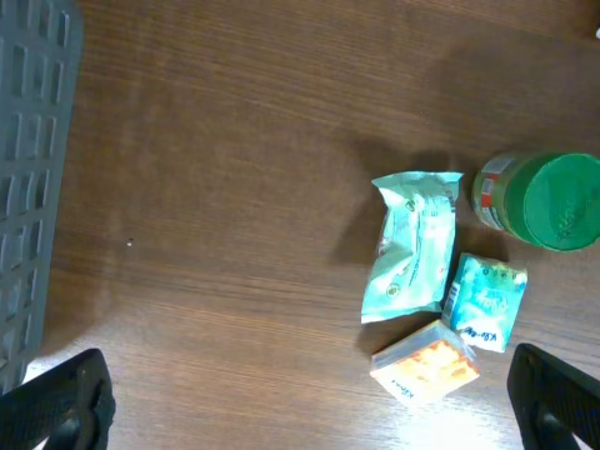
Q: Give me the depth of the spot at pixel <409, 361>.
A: 34.3 centimeters
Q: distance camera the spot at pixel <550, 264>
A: 35.5 centimeters
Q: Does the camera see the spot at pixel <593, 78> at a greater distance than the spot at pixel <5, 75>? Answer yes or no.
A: yes
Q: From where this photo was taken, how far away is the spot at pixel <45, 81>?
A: 28.0 centimeters
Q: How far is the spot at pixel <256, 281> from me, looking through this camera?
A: 35.4 centimeters
